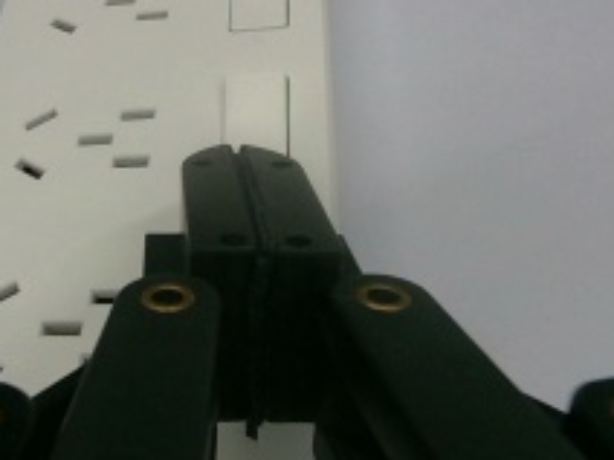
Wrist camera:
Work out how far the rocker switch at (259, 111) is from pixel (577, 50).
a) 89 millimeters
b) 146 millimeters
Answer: a)
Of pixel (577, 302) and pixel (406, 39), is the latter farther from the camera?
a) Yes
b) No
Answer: a)
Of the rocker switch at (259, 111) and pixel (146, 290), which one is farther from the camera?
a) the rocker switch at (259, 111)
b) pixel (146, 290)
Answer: a)
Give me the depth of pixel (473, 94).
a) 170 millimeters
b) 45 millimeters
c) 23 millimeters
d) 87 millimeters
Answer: a)
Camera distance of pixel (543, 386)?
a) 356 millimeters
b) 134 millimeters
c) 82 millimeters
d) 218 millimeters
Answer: b)
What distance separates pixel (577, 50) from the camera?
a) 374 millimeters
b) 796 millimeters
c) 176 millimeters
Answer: c)
